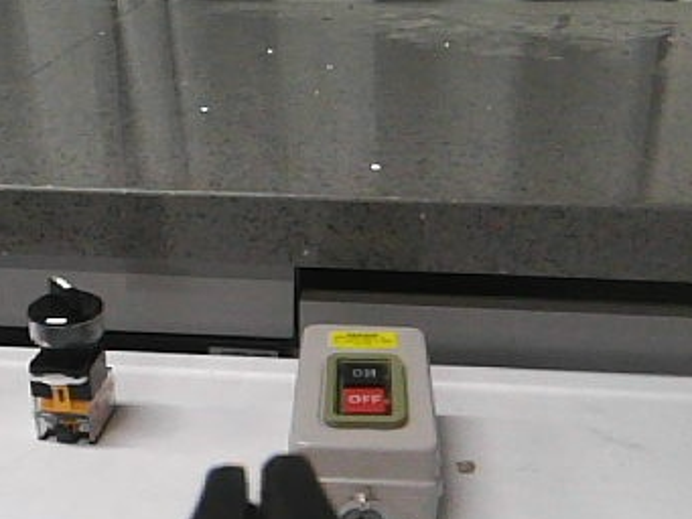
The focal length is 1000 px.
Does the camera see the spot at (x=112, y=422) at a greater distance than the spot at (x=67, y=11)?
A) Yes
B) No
B) No
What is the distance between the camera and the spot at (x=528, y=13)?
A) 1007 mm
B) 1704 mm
A) 1007 mm
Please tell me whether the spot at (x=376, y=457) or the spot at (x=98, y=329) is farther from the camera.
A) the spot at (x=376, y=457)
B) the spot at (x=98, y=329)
B) the spot at (x=98, y=329)
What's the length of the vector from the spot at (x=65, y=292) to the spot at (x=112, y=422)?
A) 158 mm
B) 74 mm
B) 74 mm
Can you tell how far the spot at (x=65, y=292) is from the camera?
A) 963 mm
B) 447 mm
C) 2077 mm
B) 447 mm
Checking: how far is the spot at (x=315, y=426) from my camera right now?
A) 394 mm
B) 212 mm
A) 394 mm
